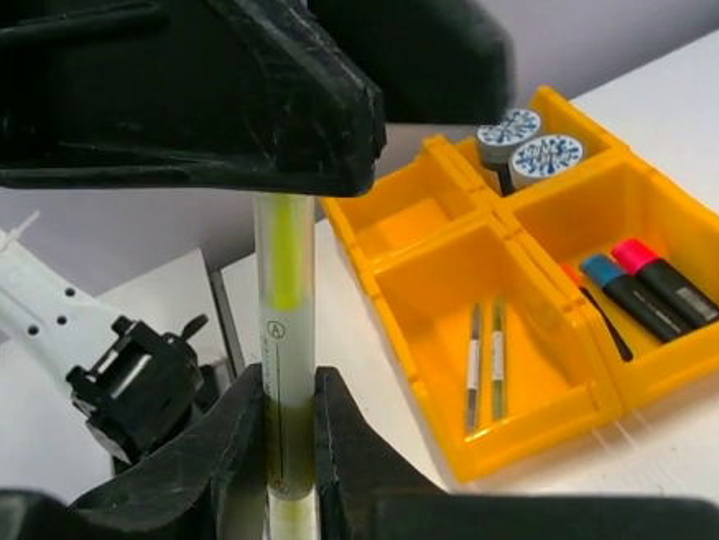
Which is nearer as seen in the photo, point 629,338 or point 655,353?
point 655,353

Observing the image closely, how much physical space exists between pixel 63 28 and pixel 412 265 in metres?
0.436

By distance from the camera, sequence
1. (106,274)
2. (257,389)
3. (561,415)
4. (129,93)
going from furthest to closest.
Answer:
(106,274), (561,415), (257,389), (129,93)

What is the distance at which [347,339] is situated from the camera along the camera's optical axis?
587 millimetres

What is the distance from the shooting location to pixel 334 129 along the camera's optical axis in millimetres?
81

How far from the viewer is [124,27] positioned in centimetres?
9.5

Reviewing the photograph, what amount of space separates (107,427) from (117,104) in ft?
1.210

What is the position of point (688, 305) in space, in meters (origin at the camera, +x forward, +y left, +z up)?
(0.483, -0.239, -0.026)

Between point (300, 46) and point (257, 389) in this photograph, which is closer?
point (300, 46)

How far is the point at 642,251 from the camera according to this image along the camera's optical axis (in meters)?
0.531

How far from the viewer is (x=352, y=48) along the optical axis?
103mm

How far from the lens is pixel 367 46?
102 mm

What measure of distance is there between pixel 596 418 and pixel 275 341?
0.365 metres

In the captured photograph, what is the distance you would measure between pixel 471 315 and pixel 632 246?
0.458 feet

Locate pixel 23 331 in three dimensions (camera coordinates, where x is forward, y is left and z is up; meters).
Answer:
(0.413, 0.224, -0.041)

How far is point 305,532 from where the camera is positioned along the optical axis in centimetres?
14.0

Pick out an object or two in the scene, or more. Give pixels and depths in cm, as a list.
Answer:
- markers [649, 283]: 50.9 cm

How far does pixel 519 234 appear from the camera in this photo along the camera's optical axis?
501 mm
